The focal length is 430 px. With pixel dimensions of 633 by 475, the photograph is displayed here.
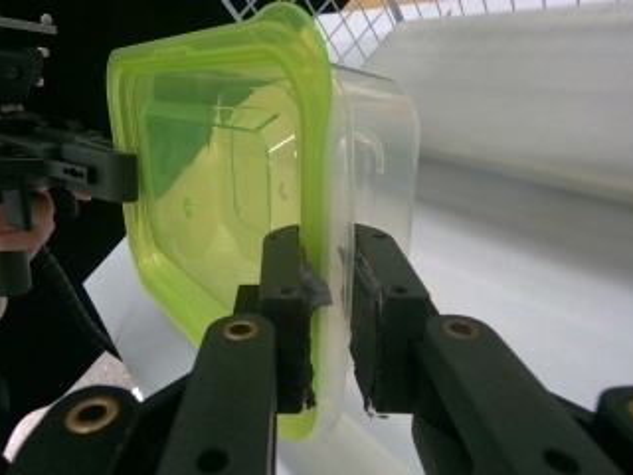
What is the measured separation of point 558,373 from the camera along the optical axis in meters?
0.220

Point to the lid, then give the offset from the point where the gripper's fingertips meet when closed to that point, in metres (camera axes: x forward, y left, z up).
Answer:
(208, 167), offset (0.063, 0.046, 0.035)

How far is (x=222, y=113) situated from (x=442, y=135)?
0.714 feet

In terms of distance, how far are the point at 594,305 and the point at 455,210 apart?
0.105 m

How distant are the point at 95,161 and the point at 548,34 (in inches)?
13.02

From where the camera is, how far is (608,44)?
0.977 ft

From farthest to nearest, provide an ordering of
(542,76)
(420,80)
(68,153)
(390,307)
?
(420,80), (542,76), (68,153), (390,307)

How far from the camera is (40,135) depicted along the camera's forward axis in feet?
0.768

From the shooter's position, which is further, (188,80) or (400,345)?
(188,80)

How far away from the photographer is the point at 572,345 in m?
0.224

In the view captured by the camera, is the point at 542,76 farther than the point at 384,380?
Yes

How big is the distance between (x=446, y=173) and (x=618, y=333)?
0.508ft

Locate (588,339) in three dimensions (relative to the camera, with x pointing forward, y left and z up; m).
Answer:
(0.222, -0.135, -0.051)

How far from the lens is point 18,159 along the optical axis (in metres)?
0.200

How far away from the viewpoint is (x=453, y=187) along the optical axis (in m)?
0.319

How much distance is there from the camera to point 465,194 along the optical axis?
309mm

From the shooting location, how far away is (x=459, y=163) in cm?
31.7

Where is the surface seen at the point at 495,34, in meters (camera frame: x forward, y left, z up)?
(0.365, -0.148, 0.168)
